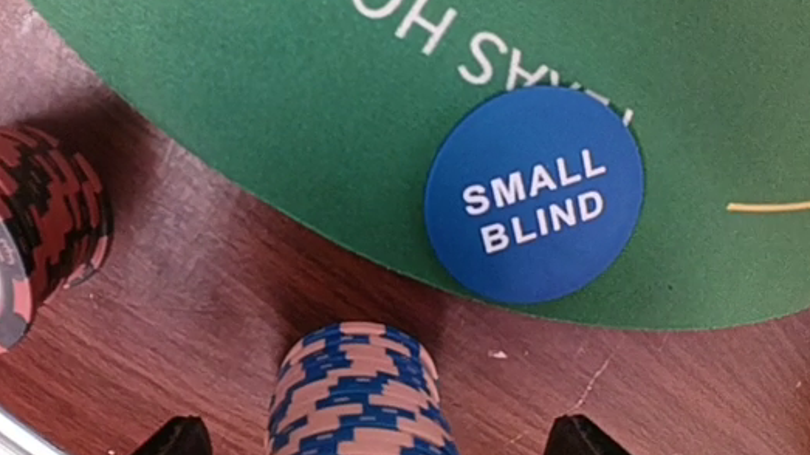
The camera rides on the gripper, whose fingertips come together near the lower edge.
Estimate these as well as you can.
Question: How much farther forward along the approach axis is the blue button than the fingertips? Measure in cm.
Answer: 3.1

Question: With respect to the gripper, is the blue button located on the left or on the right?
Answer: right

Question: To point my fingers straight at the blue button, up or down in my image?
Answer: up

